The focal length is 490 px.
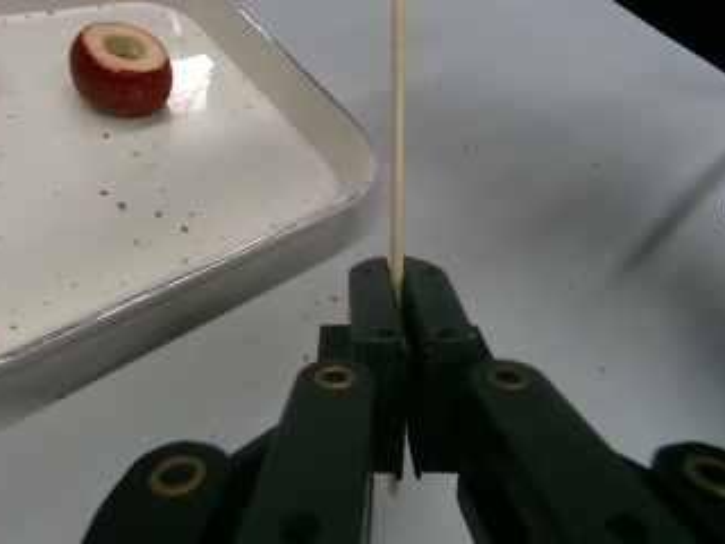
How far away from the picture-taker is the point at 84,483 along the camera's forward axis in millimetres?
104

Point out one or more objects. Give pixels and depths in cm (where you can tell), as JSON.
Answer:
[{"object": "thin wooden skewer", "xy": [397, 137]}, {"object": "tray", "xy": [343, 146], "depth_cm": 17.6}]

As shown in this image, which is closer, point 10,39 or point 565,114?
point 10,39

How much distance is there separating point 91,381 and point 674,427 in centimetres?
17.4

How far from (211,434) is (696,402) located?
15.9 centimetres

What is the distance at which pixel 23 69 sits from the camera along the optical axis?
16.2 centimetres

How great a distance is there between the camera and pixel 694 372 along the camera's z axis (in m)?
0.179

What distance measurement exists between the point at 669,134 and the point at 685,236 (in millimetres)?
86

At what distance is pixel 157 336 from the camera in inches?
5.02

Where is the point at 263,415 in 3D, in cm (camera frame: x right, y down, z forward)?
(-2.5, 3.7, 12.4)

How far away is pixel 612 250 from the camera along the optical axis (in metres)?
0.206

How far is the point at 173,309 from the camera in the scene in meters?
0.133

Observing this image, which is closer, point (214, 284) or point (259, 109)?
point (214, 284)

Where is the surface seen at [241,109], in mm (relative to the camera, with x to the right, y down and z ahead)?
(-46, -61, 184)

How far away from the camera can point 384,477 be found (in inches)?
4.83

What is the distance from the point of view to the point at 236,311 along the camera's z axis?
5.47 inches

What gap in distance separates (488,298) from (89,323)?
122 millimetres

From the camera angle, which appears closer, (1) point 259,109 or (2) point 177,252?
(2) point 177,252
